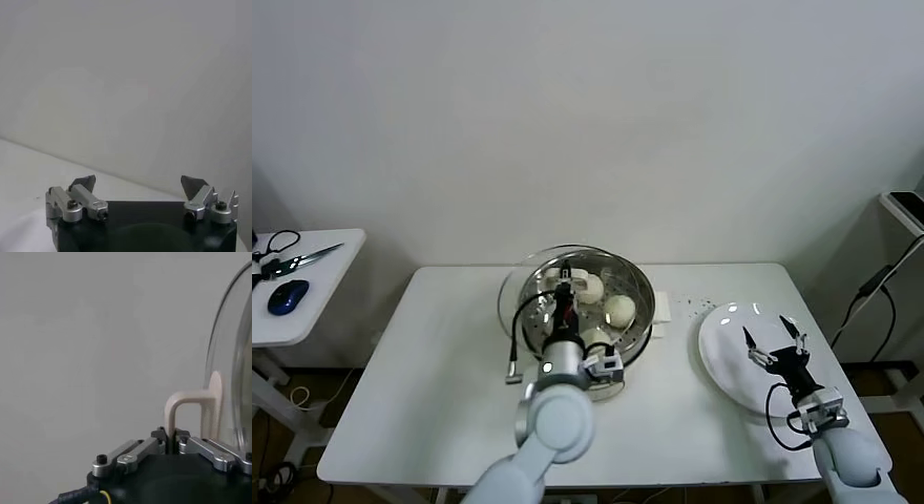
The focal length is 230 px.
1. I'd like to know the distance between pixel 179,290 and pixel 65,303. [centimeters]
25
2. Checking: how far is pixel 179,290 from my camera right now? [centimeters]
48
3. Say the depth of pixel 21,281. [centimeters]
54
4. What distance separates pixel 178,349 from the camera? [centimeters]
50
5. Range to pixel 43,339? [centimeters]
55
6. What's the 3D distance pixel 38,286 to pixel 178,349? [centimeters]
35
